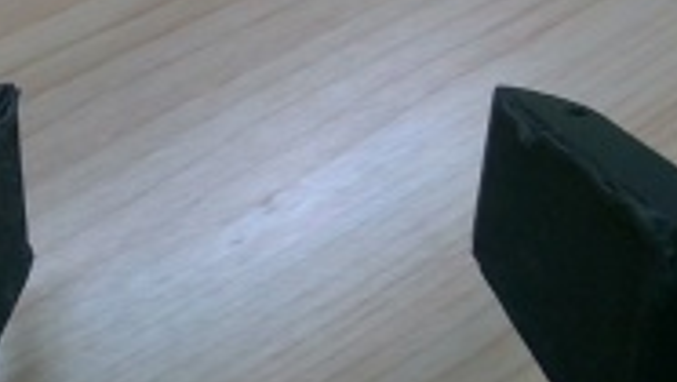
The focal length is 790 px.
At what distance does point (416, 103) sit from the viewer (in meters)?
0.156

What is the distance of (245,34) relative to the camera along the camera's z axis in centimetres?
15.3

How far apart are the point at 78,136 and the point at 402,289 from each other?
0.203 ft

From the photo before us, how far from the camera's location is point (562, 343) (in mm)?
93

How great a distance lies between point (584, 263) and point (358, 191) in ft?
0.198

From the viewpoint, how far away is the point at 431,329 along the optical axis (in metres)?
0.136

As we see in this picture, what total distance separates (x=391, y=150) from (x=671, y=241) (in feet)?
0.250

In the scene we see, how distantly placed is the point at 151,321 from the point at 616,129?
0.238ft

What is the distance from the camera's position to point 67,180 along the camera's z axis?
0.130m

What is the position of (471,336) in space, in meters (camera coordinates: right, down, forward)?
(0.021, 0.024, 0.137)

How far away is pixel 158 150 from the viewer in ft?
0.450

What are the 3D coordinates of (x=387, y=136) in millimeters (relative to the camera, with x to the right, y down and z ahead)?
(9, -10, 151)

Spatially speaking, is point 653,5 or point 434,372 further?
point 653,5

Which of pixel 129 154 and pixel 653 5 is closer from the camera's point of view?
pixel 129 154

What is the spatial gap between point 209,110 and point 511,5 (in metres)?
0.071

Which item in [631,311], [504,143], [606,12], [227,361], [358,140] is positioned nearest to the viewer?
[631,311]

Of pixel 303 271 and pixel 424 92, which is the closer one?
pixel 303 271

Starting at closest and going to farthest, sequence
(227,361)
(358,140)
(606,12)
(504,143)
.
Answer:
(504,143)
(227,361)
(358,140)
(606,12)

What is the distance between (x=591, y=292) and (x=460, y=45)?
0.088m

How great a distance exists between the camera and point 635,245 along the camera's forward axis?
80 millimetres

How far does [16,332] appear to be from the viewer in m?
0.117

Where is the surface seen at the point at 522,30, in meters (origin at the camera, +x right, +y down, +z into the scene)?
(0.037, -0.033, 0.171)

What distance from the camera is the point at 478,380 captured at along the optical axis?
0.439ft
